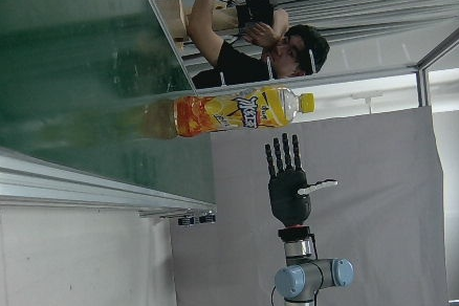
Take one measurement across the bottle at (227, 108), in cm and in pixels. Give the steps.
True span ≈ 5.5 cm
Edges: (226, 94), (229, 128)
Span in the image = √((229 - 226)² + (128 - 94)²) = 34 px
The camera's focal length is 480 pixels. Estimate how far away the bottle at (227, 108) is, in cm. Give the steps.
Distance = focal length × true span / span in the image = 480 × 5.5 / 34 = 77.6 cm
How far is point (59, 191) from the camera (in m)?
0.282
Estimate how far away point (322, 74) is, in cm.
168.5
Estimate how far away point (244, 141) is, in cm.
170.6
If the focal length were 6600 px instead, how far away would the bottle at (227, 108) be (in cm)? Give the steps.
Distance = focal length × true span / span in the image = 6600 × 5.5 / 34 = 1067.6 cm
